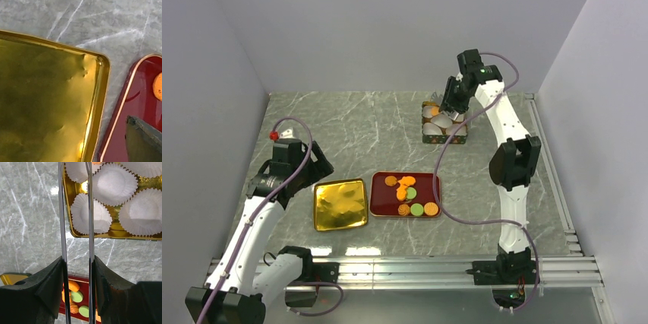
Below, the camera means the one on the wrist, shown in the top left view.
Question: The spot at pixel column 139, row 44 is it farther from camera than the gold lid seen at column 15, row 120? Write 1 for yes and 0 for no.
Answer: 1

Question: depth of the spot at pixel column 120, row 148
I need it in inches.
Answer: The depth is 14.3 in.

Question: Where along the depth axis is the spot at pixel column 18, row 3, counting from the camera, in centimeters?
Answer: Maybe 29.1 cm.

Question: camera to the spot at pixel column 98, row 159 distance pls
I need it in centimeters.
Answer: Estimated at 34.8 cm.

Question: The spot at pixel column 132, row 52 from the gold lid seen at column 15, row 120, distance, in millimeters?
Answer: Just about 166 mm.

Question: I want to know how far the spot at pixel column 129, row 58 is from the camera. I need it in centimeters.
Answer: Maybe 35.5 cm.

